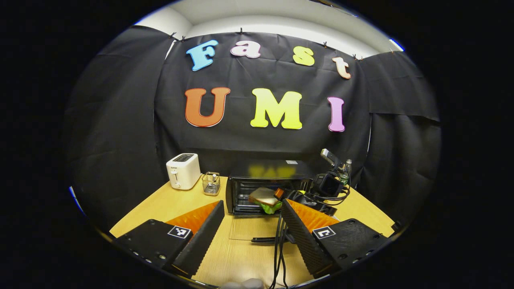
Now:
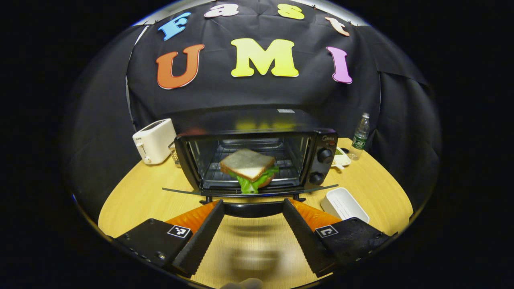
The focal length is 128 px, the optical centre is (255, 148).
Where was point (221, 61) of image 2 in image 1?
[243, 109]
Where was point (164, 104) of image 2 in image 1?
[190, 138]
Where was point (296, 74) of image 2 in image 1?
[300, 126]
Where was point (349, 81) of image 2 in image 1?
[342, 129]
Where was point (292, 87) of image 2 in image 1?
[296, 138]
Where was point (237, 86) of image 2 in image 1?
[253, 134]
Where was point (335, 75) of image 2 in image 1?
[330, 125]
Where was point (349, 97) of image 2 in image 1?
[340, 143]
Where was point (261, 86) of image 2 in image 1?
[272, 137]
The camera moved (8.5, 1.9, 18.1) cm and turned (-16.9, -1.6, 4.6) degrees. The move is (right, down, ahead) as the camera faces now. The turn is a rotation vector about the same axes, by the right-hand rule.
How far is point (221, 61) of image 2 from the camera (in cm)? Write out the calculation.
Same point in image 1: (243, 109)
Lens distortion: too large to triangulate
Estimated depth ≈ 47.4 cm
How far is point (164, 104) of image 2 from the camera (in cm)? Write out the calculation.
Same point in image 1: (190, 138)
Lens distortion: too large to triangulate
Estimated depth ≈ 53.9 cm
